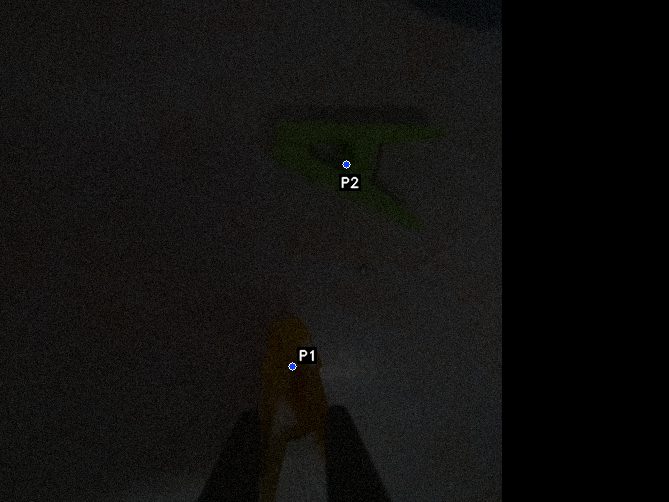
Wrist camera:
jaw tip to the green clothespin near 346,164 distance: 7.1 cm
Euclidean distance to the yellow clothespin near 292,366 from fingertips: 2.0 cm
